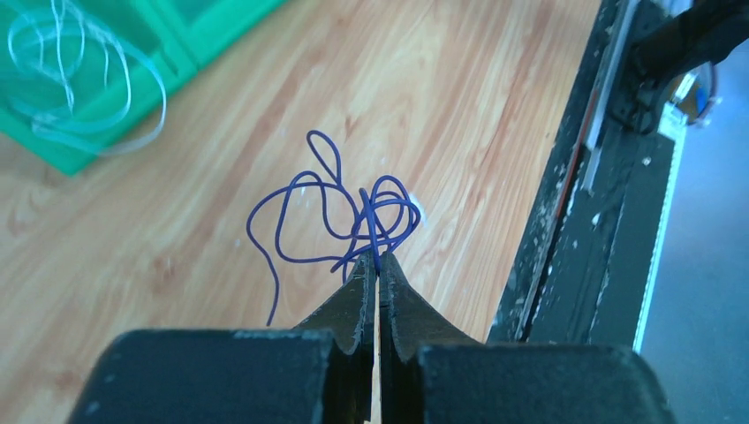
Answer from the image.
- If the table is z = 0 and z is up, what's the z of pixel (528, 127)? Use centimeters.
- 0.0 centimeters
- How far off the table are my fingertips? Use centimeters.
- 18.1 centimeters
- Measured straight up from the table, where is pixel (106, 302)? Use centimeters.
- 0.0 centimeters
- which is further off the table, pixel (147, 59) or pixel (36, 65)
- Pixel (147, 59)
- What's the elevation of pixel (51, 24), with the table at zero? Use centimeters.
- 1.6 centimeters
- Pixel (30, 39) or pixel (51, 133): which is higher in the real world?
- Pixel (51, 133)
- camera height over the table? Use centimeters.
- 32.5 centimeters
